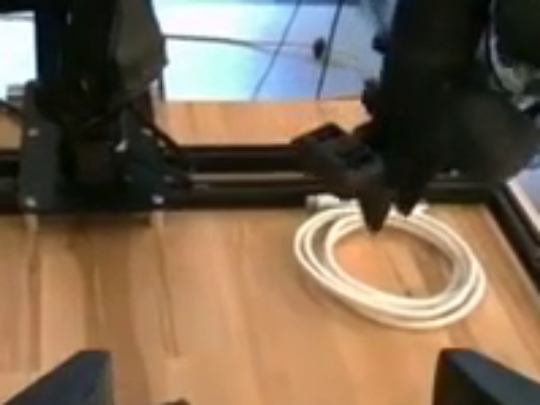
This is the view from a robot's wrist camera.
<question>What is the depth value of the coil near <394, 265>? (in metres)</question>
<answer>Approx. 0.762 m</answer>
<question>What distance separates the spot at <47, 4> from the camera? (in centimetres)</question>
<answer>Approx. 103.3 cm</answer>
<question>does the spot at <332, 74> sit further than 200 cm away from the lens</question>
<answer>Yes</answer>
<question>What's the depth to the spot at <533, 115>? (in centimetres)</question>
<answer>Approx. 53.4 cm</answer>
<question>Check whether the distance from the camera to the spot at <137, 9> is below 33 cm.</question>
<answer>No</answer>
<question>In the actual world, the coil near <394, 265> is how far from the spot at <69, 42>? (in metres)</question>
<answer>Approx. 0.328 m</answer>
